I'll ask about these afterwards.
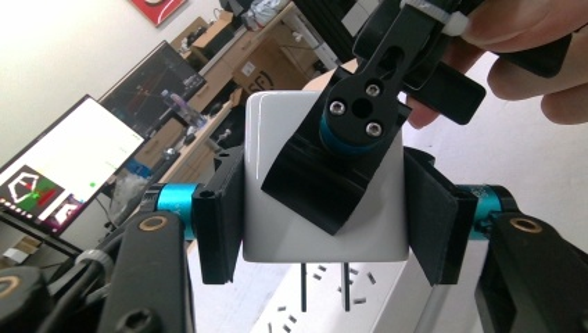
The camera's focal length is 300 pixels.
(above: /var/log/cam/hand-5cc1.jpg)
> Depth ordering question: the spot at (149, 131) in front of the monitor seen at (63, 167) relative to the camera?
No
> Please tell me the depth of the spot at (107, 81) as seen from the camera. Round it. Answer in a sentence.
The photo places the spot at (107, 81) at a depth of 8 feet.
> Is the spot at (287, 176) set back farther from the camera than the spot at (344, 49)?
No
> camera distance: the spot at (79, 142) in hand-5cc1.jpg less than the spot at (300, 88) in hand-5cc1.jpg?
Yes
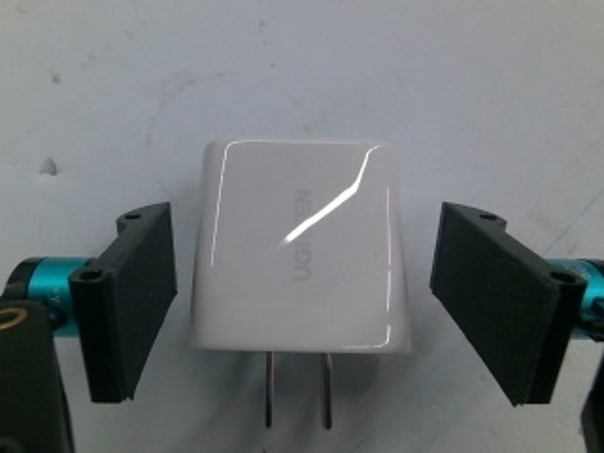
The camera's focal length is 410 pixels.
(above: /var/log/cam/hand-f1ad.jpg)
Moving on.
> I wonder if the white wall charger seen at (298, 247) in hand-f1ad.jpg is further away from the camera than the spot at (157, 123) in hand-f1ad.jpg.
No
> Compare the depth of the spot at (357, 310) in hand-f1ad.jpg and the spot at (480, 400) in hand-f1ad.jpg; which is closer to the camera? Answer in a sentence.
Of the spot at (357, 310) in hand-f1ad.jpg and the spot at (480, 400) in hand-f1ad.jpg, the camera is closer to the spot at (357, 310) in hand-f1ad.jpg.
